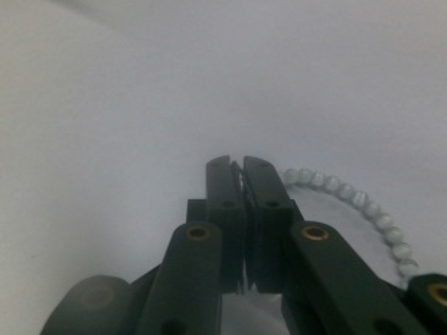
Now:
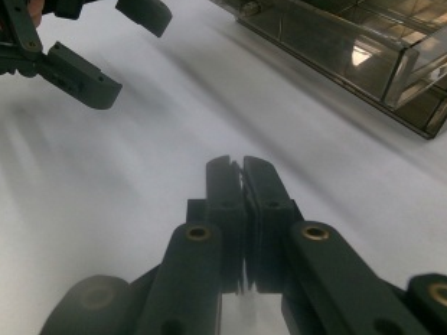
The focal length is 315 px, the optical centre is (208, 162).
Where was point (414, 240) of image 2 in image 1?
[137, 10]
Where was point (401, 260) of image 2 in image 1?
[123, 25]
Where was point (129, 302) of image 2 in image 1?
on the gripper
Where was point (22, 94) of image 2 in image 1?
out of view
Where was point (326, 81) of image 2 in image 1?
out of view
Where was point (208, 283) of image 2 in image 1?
on the gripper
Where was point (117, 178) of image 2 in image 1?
out of view
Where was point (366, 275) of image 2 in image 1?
on the gripper
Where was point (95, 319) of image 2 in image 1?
on the gripper
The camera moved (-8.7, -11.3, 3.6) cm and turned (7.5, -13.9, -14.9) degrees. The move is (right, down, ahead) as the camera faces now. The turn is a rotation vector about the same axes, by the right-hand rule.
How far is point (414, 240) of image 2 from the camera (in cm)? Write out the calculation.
Match in image 1: (137, 10)
Lens distortion: small
With the camera's turn undone = (137, 10) rotated by (-7.5, 13.9, 14.9) degrees = (249, 57)
Shift in y = 57 − 240 = -183 px
Pixels from centre = 57 − 162 = -105 px
Depth = (focal length × move down − pixels from centre × move ahead) ÷ shift = (315 × (-11.3) − (-105) × 3.6) ÷ (-183) = (-3559.5 − (-378)) ÷ (-183) = -3181.5 ÷ (-183) = 17.4 cm
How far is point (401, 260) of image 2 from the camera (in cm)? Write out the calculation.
Match in image 1: (123, 25)
Lens distortion: small
With the camera's turn undone = (123, 25) rotated by (-7.5, 13.9, 14.9) degrees = (233, 67)
Shift in y = 67 − 260 = -193 px
Pixels from centre = 67 − 162 = -95 px
Depth = (focal length × move down − pixels from centre × move ahead) ÷ shift = (315 × (-11.3) − (-95) × 3.6) ÷ (-193) = (-3559.5 − (-342)) ÷ (-193) = -3217.5 ÷ (-193) = 16.7 cm
